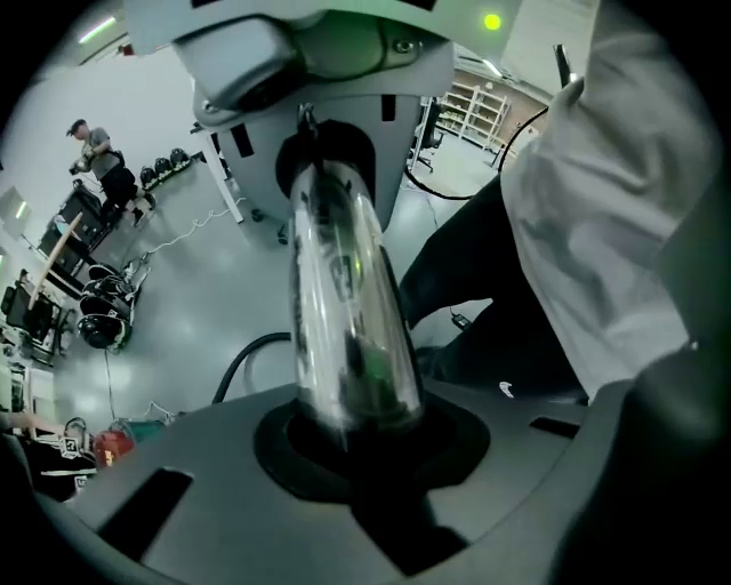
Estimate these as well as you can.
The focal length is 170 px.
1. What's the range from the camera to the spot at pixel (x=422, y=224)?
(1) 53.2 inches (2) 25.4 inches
(1)
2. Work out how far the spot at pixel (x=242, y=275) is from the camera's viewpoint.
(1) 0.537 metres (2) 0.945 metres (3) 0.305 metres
(2)
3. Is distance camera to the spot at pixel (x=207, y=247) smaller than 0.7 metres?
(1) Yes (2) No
(2)
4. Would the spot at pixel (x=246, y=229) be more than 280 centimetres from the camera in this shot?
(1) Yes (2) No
(2)
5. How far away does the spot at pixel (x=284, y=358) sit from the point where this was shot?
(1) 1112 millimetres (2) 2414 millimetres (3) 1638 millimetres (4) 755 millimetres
(4)
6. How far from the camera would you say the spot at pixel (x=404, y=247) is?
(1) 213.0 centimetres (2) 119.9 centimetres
(2)
